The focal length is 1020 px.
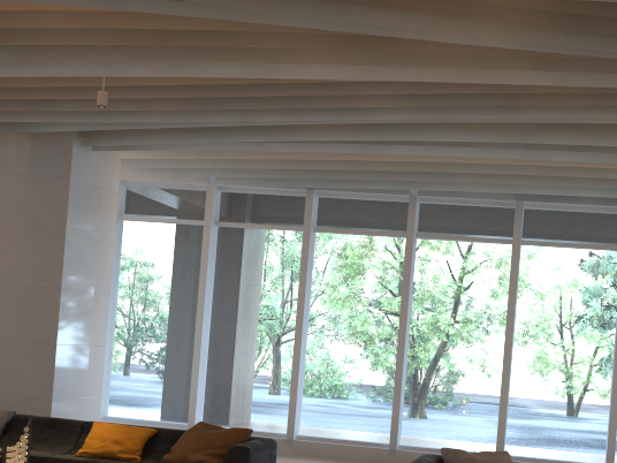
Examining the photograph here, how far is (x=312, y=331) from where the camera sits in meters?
13.6

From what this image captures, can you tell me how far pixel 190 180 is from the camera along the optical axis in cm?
1406

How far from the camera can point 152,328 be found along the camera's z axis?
46.5 feet

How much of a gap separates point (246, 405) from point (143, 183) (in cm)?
337

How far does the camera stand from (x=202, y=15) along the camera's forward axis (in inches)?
264

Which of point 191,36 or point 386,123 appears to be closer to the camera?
point 191,36

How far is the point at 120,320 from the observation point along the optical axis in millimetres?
14307

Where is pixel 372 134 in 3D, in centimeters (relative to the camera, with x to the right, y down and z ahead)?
(63, -93, 1004)

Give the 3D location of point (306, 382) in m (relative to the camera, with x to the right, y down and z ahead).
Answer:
(-0.03, 2.02, 13.55)

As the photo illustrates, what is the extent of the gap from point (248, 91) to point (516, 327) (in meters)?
5.37

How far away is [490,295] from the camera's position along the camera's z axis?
13.1m

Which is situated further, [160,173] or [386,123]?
[160,173]

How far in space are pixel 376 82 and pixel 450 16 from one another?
2433mm

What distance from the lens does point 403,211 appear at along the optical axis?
1353 cm

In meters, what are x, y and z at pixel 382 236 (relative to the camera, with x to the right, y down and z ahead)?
(0.98, 0.07, 13.55)

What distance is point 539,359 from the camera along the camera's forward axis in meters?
12.8

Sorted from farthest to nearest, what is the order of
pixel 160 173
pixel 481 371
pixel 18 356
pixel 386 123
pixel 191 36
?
pixel 160 173 > pixel 481 371 > pixel 18 356 > pixel 386 123 > pixel 191 36

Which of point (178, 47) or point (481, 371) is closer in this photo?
point (178, 47)

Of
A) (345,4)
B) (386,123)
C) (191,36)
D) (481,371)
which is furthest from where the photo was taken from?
(481,371)

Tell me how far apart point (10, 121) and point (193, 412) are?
15.5 ft

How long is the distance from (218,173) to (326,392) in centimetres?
324

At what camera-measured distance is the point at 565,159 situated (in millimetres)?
10111

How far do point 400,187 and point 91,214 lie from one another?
3.75 metres
